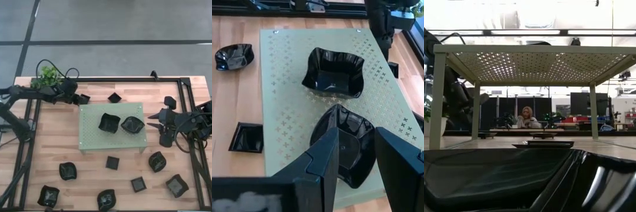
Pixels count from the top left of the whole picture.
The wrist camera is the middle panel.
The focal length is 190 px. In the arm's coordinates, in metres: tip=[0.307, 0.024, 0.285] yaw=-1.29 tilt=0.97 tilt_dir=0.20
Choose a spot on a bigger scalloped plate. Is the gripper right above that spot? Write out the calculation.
Bigger scalloped plate: at (333, 72)
Going straight down, the gripper lands at: (330, 208)
Gap right in the image ~ -0.011 m
Gap up in the image ~ 0.186 m
Image right, in the arm's axes = (cos(yaw), sin(yaw)) = (cos(-1.29), sin(-1.29)) = (0.277, -0.961)
Image up, in the arm's axes = (-sin(yaw), cos(yaw)) = (0.961, 0.277)
Move = gap right * image right + gap up * image up = -0.011 * (0.277, -0.961) + 0.186 * (0.961, 0.277) = (0.176, 0.062) m
Goal = tip + move = (0.307, 0.024) + (0.176, 0.062) = (0.483, 0.086) m
Distance to move = sqrt(0.176**2 + 0.062**2) = 0.187 m
Lined up (within 0.02 m)? 0.187 >= 0.02, so no
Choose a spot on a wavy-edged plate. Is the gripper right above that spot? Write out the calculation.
Wavy-edged plate: at (345, 144)
Going straight down, the gripper lands at: (330, 208)
Gap right in the image ~ 0.007 m
Gap up in the image ~ 0.052 m
Image right, in the arm's axes = (cos(yaw), sin(yaw)) = (cos(-1.29), sin(-1.29)) = (0.277, -0.961)
Image up, in the arm's axes = (-sin(yaw), cos(yaw)) = (0.961, 0.277)
Move = gap right * image right + gap up * image up = 0.007 * (0.277, -0.961) + 0.052 * (0.961, 0.277) = (0.052, 0.008) m
Goal = tip + move = (0.307, 0.024) + (0.052, 0.008) = (0.359, 0.032) m
Distance to move = sqrt(0.052**2 + 0.008**2) = 0.053 m
Lined up (within 0.02 m)? 0.053 >= 0.02, so no
